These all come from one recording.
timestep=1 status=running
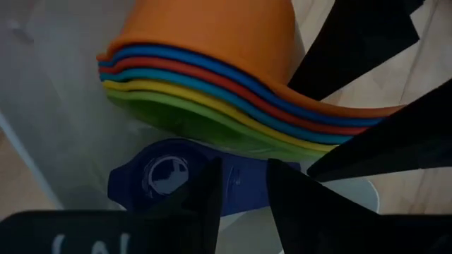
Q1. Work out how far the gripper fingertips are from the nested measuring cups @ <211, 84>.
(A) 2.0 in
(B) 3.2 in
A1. A

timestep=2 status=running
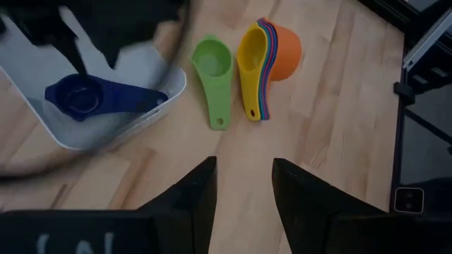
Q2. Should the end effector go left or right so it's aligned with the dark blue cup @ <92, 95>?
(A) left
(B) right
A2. A

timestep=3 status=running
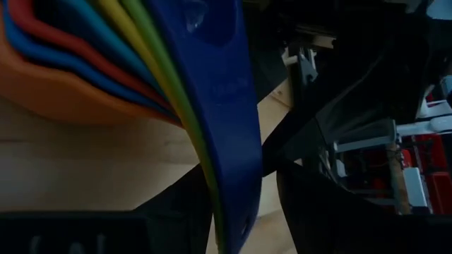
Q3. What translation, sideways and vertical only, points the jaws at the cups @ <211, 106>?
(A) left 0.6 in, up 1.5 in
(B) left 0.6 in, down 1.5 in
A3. A

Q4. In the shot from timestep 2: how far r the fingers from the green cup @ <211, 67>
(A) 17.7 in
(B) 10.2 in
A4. B

